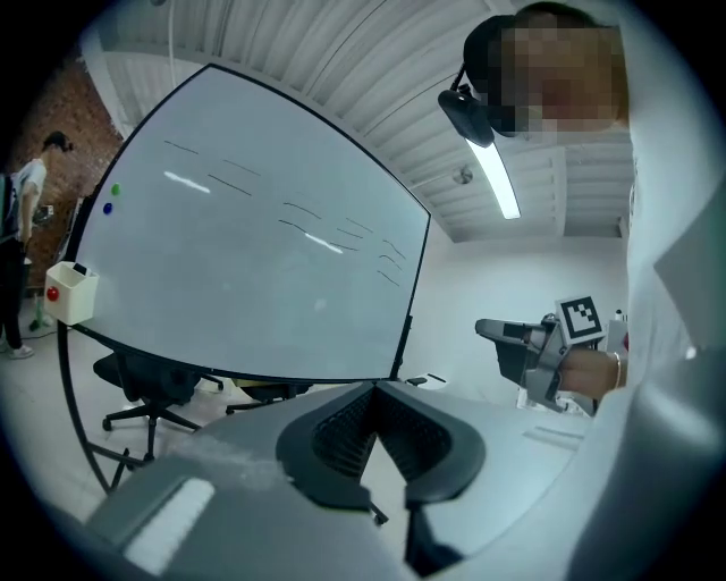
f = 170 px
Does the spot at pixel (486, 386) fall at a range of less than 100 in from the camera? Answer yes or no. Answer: Yes.
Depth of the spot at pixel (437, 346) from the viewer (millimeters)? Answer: 2011 mm.
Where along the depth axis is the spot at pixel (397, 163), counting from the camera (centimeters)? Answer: 160.5 cm.
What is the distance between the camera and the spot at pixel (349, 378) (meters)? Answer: 0.578 m.
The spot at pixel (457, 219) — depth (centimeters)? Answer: 209.6 cm.
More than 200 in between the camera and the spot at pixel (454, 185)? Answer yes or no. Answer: No.
